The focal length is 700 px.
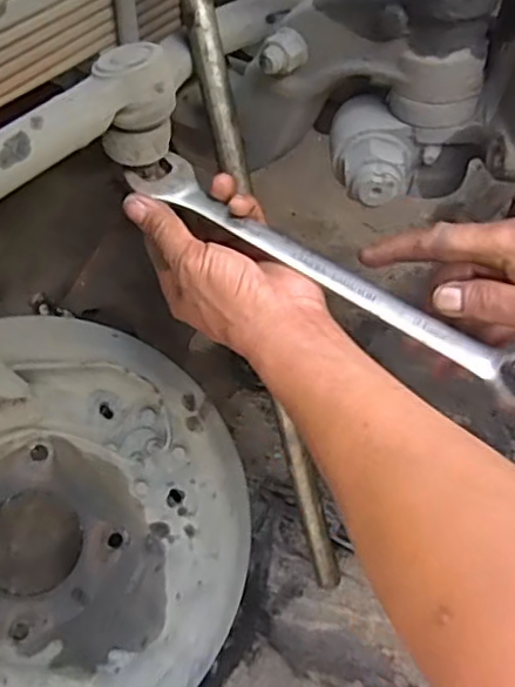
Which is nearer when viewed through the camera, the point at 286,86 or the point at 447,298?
the point at 447,298

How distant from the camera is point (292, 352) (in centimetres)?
38.3

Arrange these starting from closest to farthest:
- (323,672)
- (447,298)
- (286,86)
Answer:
(447,298), (286,86), (323,672)

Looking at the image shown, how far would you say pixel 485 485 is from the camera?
0.29 metres

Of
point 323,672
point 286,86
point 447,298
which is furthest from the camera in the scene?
point 323,672

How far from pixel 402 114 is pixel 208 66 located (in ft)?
0.48

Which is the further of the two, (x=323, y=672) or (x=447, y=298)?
(x=323, y=672)

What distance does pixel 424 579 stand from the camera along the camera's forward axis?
277 millimetres

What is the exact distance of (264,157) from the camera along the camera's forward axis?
0.54 meters

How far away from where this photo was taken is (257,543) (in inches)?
26.93

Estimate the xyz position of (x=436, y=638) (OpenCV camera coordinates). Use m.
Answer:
(0.063, 0.104, 0.263)

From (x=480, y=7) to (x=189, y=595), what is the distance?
0.46 m

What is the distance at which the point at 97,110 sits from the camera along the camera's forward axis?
386mm

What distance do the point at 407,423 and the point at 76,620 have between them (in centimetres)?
36.1

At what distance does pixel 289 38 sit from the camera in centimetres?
43.8

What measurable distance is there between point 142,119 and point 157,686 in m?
0.42

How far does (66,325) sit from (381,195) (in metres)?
0.25

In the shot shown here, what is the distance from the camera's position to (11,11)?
0.45 metres

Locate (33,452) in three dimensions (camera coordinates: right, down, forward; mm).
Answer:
(-177, 84, 546)

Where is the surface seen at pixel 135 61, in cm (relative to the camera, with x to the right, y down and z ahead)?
(-7.1, -16.4, 39.4)

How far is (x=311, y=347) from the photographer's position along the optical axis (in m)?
0.38

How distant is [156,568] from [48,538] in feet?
0.54
